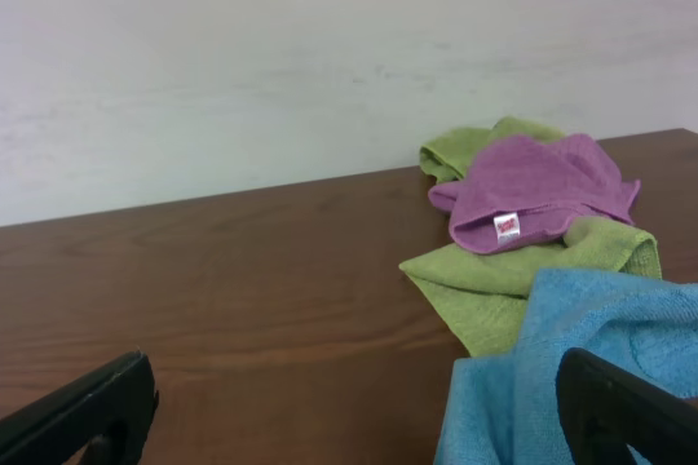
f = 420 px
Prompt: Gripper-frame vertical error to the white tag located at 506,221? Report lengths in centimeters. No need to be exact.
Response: The gripper's vertical error to the white tag located at 506,221, expressed in its own frame, is 7 centimeters down.

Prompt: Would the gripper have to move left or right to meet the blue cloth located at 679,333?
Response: Looks like right.

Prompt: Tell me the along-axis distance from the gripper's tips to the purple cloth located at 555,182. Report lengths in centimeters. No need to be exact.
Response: Still 30 centimeters.

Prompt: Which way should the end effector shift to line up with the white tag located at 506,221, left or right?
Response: Looks like right.

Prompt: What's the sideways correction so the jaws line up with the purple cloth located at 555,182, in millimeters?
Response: 187 millimeters right, roughly.

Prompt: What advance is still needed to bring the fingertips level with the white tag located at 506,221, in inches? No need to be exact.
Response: 10 inches.

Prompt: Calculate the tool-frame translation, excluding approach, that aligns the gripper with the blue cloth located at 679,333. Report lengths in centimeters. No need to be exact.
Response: The gripper should go 21 centimeters right and 10 centimeters down.

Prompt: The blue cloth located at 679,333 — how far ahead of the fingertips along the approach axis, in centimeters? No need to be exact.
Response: 14 centimeters.

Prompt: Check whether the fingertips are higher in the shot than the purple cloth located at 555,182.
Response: No.

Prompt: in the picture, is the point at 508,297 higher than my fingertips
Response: Yes.

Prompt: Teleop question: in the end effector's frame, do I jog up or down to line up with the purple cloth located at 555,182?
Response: Move the gripper down.

